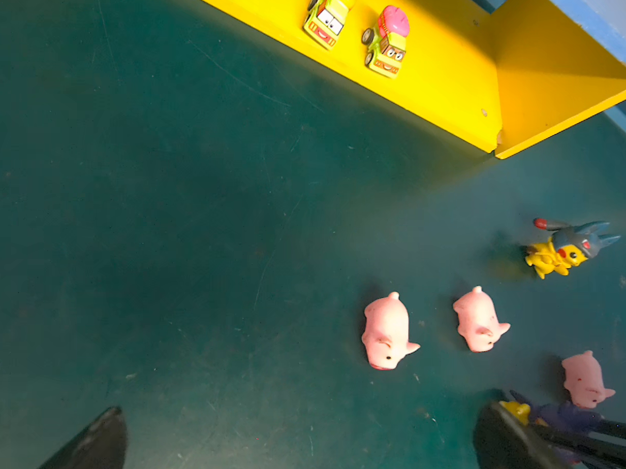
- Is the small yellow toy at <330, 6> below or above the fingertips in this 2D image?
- above
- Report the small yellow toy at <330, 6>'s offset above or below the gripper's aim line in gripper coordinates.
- up: 10.1 cm
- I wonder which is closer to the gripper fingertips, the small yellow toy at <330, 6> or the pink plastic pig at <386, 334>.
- the pink plastic pig
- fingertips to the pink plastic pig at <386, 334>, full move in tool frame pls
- right: 5.7 cm, down: 8.5 cm, forward: 11.3 cm
